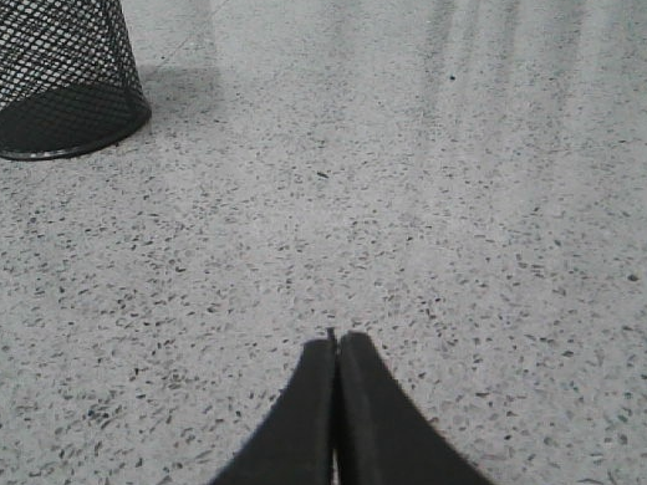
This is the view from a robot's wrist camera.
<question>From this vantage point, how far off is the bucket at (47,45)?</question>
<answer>10.3 inches</answer>
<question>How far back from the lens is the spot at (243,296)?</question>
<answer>8.1 inches</answer>
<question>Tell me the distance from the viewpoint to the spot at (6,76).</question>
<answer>10.5 inches</answer>
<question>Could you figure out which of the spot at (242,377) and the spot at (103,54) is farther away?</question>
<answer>the spot at (103,54)</answer>
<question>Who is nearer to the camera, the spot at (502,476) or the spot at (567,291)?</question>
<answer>the spot at (502,476)</answer>
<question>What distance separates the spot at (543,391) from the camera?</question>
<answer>6.6 inches</answer>
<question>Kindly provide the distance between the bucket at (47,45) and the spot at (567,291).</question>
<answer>9.1 inches</answer>
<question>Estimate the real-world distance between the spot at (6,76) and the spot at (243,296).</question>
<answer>6.1 inches</answer>
